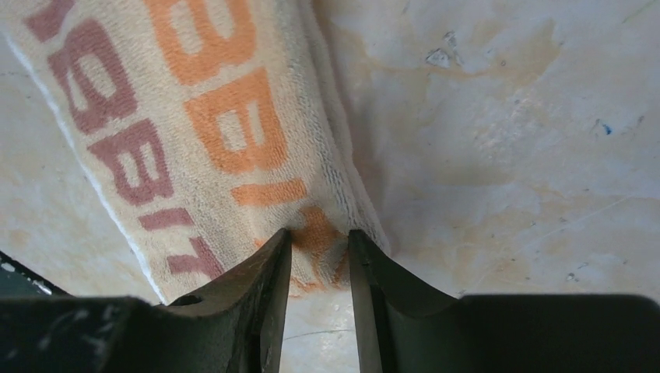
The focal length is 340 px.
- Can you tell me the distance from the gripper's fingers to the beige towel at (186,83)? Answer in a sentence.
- The separation between the fingertips and the beige towel measures 3.2 inches.
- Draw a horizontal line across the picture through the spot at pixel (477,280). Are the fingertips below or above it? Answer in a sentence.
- The fingertips appear above the spot at pixel (477,280) in the picture.
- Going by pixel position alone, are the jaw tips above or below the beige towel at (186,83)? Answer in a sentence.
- The jaw tips appear below the beige towel at (186,83) in the photo.
